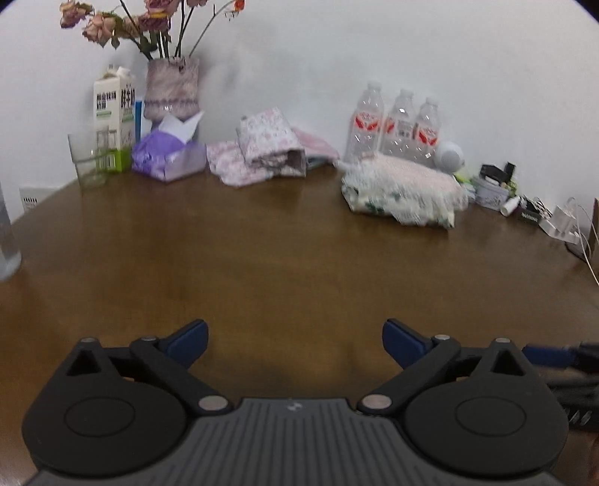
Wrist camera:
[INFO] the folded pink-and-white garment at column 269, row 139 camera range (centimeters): 50
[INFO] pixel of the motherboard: No motherboard visible
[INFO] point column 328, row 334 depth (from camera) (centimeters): 22
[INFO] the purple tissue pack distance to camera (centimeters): 44
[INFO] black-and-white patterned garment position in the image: Black-and-white patterned garment not visible
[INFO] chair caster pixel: Can't see any chair caster
